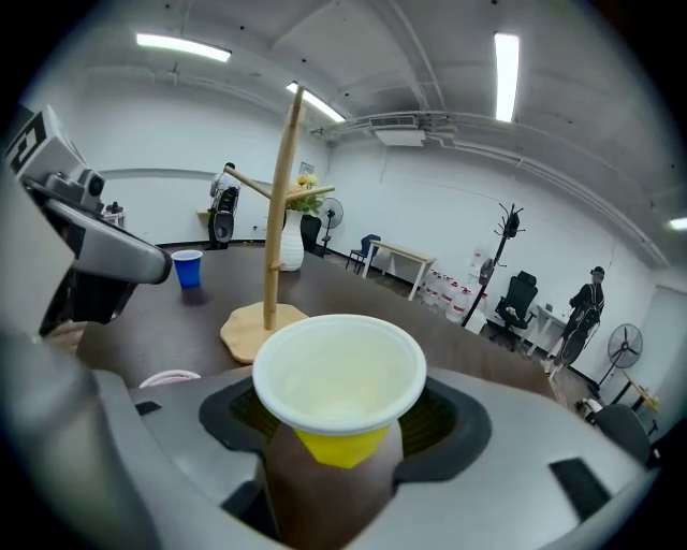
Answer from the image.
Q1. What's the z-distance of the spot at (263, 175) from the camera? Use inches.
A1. 117.2

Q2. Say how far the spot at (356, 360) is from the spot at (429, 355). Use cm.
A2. 27.5

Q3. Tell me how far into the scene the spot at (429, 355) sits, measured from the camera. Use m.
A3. 0.291

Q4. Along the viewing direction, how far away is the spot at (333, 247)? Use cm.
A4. 422.1

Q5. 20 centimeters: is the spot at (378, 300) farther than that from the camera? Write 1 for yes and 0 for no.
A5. 1

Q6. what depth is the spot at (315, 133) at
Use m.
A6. 3.132

